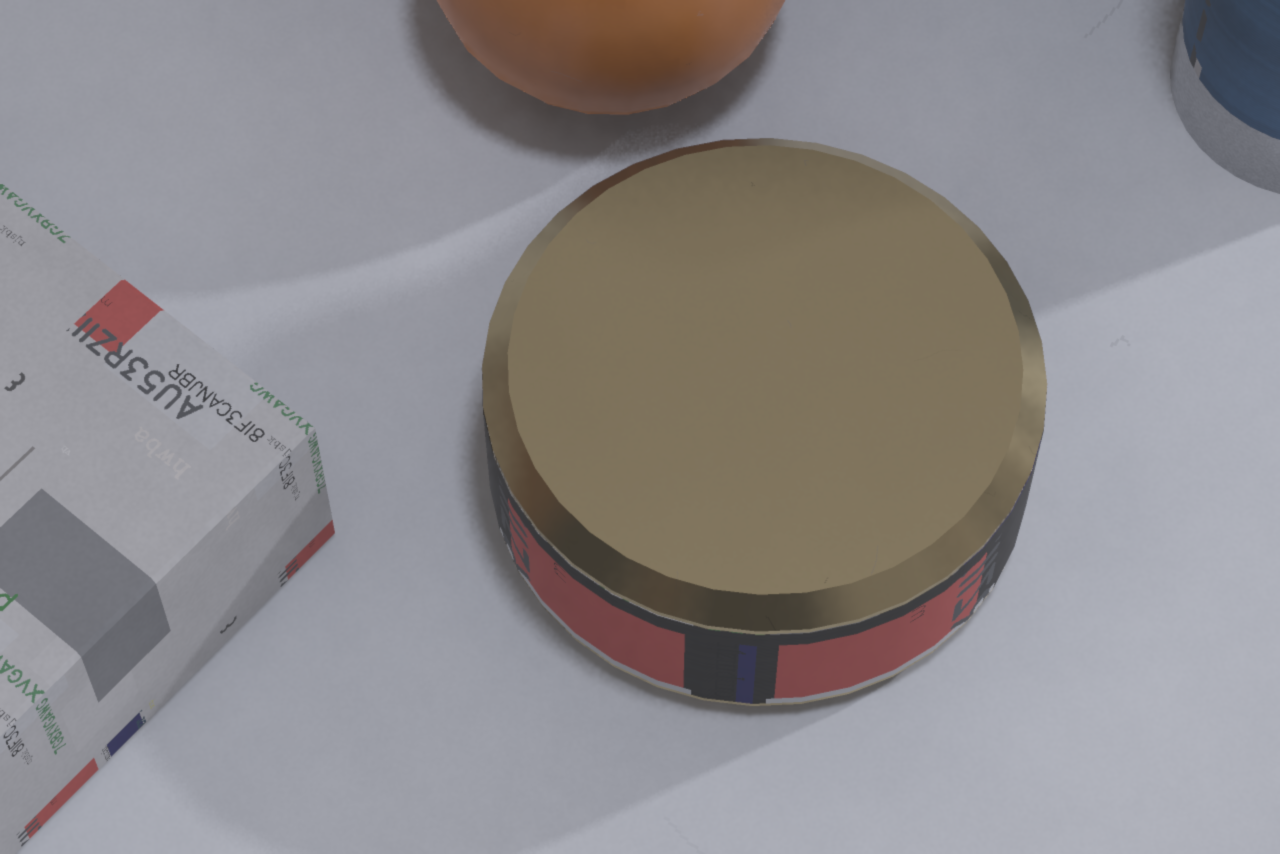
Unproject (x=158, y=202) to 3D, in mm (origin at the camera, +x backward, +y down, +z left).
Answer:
(-530, -37, 80)

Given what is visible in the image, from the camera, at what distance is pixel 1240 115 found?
51.9 centimetres

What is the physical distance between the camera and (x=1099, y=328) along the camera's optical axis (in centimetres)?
51.8

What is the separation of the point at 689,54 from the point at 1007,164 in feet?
0.205

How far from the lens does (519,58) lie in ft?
1.666

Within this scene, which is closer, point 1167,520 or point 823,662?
point 823,662

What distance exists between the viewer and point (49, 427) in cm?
46.8

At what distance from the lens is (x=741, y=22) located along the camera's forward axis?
50.7 centimetres

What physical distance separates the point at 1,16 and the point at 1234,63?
0.209 meters

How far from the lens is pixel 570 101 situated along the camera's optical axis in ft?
1.691

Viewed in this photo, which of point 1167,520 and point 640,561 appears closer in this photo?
point 640,561

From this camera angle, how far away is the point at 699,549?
1.511 feet

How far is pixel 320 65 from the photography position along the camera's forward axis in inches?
21.38

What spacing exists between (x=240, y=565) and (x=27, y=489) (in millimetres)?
34

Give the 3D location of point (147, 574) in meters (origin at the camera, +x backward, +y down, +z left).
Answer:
(-0.457, 0.021, 0.071)

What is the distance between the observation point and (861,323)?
18.83 inches

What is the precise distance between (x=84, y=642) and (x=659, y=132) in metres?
0.143

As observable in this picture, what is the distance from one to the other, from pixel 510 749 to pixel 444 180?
0.103 m

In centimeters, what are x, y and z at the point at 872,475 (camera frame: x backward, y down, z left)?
(-46.6, 0.7, -3.4)

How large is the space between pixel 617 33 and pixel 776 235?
0.139ft
